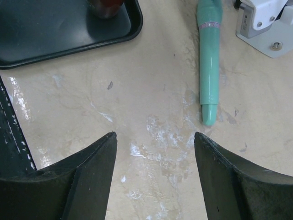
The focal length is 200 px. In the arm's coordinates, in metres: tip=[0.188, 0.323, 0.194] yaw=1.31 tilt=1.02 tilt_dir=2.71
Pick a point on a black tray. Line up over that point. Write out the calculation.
Black tray: pixel (50, 41)
Going straight down, the gripper lands at: (125, 149)
Error right in the picture: about -0.122 m
Error up in the picture: about 0.161 m
Picture right, in the arm's axes = (cos(yaw), sin(yaw)) = (cos(1.31), sin(1.31)) = (0.258, 0.966)
Picture up, in the arm's axes = (-sin(yaw), cos(yaw)) = (-0.966, 0.258)
Move = error right * picture right + error up * picture up = -0.122 * (0.258, 0.966) + 0.161 * (-0.966, 0.258) = (-0.187, -0.076) m
New position = tip + move = (0.188, 0.323) + (-0.187, -0.076) = (0.001, 0.247) m
Distance to move = sqrt((-0.187)^2 + (-0.076)^2) = 0.202 m
Lined up before moving (within 0.02 m)? 0.202 >= 0.02, so no
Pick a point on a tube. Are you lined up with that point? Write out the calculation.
Tube: pixel (210, 69)
Going straight down, the gripper lands at: (125, 149)
Error right in the picture: about 0.133 m
Error up in the picture: about 0.133 m
Picture right, in the arm's axes = (cos(yaw), sin(yaw)) = (cos(1.31), sin(1.31)) = (0.258, 0.966)
Picture up, in the arm's axes = (-sin(yaw), cos(yaw)) = (-0.966, 0.258)
Move = error right * picture right + error up * picture up = 0.133 * (0.258, 0.966) + 0.133 * (-0.966, 0.258) = (-0.094, 0.163) m
New position = tip + move = (0.188, 0.323) + (-0.094, 0.163) = (0.094, 0.486) m
Distance to move = sqrt((-0.094)^2 + 0.163^2) = 0.188 m
Lined up (within 0.02 m)? 0.188 >= 0.02, so no
